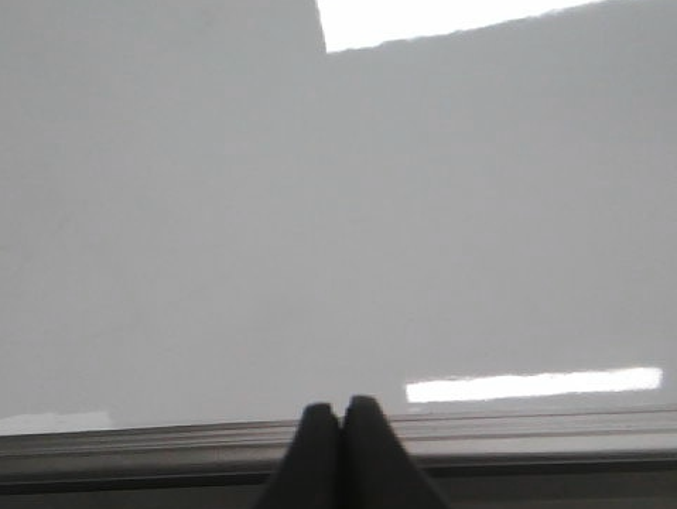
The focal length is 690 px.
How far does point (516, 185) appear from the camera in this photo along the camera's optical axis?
11.98 inches

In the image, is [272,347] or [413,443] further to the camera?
[272,347]

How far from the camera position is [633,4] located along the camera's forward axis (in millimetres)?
309

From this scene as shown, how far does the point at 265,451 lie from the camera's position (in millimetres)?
298

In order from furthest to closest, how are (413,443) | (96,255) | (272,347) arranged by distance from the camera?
(96,255) → (272,347) → (413,443)

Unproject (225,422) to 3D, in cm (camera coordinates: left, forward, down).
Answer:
(5.0, 30.8, 7.5)

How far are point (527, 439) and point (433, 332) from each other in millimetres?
57

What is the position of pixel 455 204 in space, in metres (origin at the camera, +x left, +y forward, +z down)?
(-0.052, 0.308, -0.022)

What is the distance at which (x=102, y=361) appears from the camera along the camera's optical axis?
325 mm

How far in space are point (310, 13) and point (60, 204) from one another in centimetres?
15.5

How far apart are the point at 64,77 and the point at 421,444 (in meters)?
0.255

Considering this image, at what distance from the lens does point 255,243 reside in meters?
0.322

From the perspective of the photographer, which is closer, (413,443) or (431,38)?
(413,443)

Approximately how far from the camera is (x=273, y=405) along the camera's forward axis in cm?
30.5

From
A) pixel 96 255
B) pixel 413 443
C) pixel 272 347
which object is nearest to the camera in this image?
pixel 413 443

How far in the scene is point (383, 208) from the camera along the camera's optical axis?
12.35 inches

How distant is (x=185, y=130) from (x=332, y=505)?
0.928 feet

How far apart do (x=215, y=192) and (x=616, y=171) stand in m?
0.181

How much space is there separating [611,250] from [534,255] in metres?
0.031

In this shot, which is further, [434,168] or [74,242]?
[74,242]

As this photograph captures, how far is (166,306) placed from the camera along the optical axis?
1.063 feet

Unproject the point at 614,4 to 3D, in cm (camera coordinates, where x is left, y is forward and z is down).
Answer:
(-12.3, 31.1, -11.1)

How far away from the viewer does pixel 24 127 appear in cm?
35.8
